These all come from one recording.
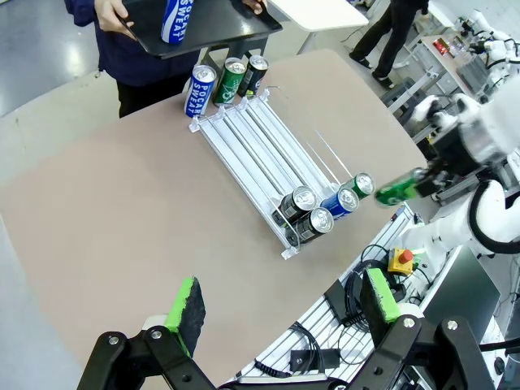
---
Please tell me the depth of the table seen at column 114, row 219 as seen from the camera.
About 53.3 cm.

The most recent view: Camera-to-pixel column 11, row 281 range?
About 100.5 cm.

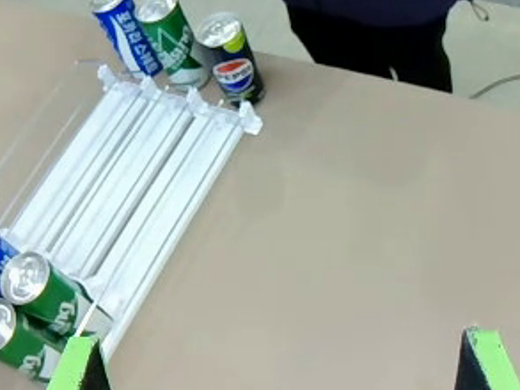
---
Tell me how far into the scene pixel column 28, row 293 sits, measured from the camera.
About 54.2 cm.

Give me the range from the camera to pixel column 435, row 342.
About 56.9 cm.

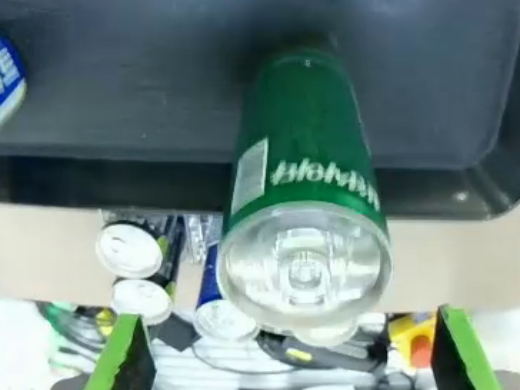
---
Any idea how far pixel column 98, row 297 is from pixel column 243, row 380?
About 40.9 cm.

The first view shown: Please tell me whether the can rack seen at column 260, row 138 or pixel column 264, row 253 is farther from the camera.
The can rack seen at column 260, row 138.

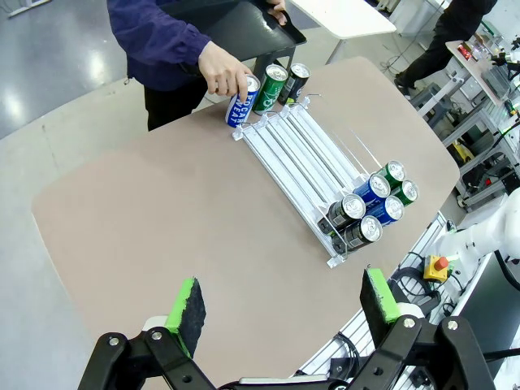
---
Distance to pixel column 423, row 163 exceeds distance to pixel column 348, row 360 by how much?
About 18.3 cm.

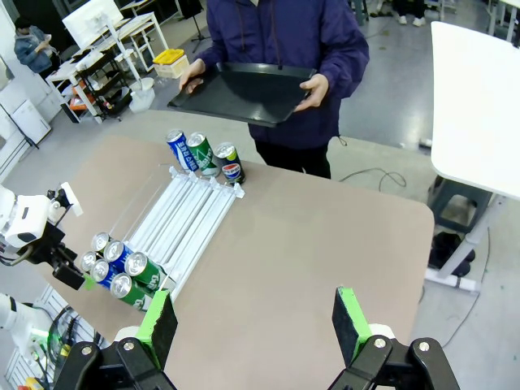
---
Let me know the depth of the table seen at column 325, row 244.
About 62.6 cm.

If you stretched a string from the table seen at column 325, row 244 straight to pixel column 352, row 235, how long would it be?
About 6.3 cm.

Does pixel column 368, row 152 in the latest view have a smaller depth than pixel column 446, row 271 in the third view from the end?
No.

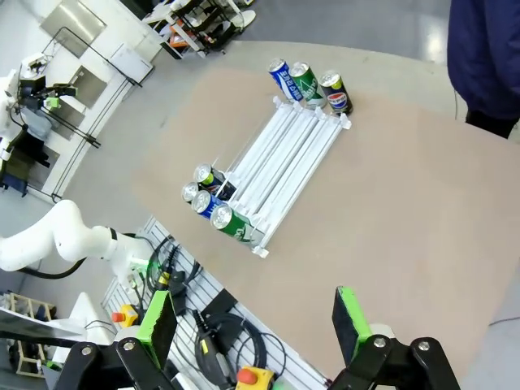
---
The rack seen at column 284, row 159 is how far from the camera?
About 72.9 cm.

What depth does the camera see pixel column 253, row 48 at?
About 262.7 cm.

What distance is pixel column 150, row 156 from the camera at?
About 108.7 cm.

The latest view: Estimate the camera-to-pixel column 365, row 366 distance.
About 8.1 cm.

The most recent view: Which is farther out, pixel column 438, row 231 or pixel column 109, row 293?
Pixel column 109, row 293.

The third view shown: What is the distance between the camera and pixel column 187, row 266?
About 56.0 cm.

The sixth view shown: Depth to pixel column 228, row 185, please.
About 73.3 cm.

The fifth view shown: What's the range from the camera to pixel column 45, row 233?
About 38.4 cm.

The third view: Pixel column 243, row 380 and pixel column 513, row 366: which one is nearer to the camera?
Pixel column 513, row 366.

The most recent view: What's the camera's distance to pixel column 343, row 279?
About 54.5 cm.

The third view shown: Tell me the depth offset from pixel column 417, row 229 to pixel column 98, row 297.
About 8.5 cm.

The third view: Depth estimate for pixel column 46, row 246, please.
About 55.7 cm.

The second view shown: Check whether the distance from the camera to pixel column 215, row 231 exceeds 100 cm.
No.

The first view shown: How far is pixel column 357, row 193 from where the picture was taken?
About 61.3 cm.

